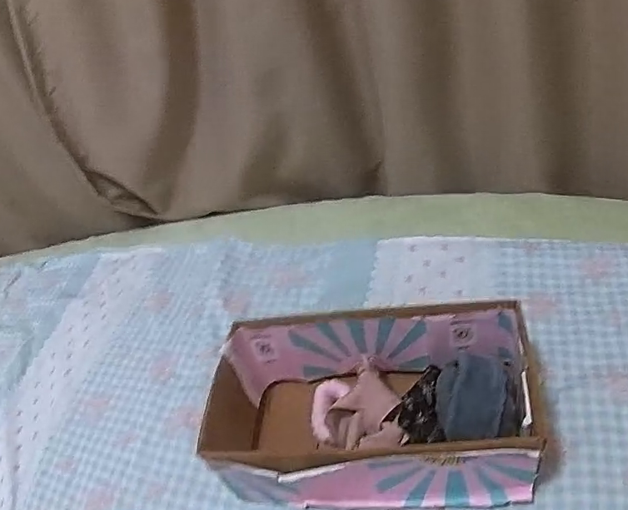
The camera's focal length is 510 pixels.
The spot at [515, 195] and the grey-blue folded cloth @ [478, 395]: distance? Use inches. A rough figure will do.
18
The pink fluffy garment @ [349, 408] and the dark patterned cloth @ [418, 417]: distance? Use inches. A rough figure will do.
3
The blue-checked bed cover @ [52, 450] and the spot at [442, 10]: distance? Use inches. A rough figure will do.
34
